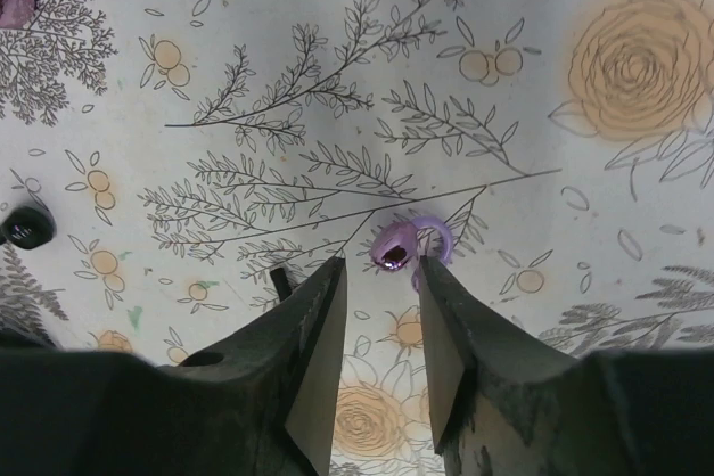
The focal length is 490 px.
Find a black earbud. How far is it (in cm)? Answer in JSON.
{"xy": [26, 230], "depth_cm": 19.6}
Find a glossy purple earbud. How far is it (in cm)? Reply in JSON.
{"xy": [395, 243], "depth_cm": 17.7}
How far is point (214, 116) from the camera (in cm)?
17.5
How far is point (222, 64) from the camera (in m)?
0.168
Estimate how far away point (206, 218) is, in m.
0.190
